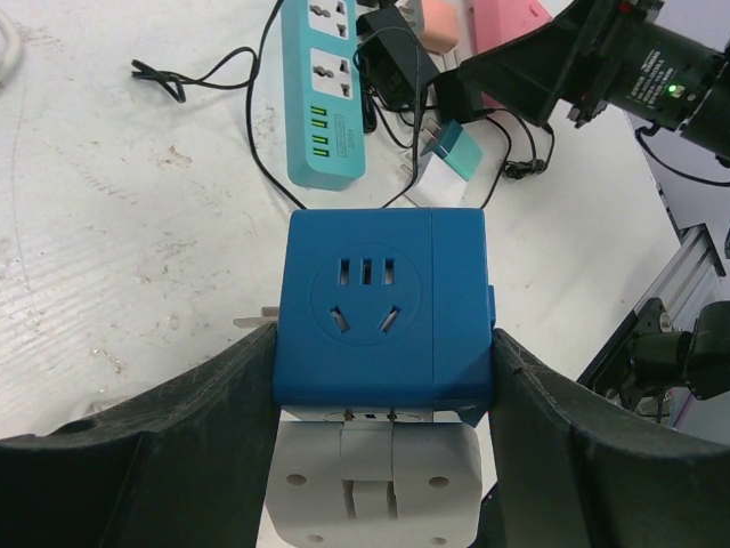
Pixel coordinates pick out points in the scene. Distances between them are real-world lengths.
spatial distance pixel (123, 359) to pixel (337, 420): 20.1 centimetres
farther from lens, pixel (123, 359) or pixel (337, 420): pixel (123, 359)
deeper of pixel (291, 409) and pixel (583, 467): pixel (291, 409)
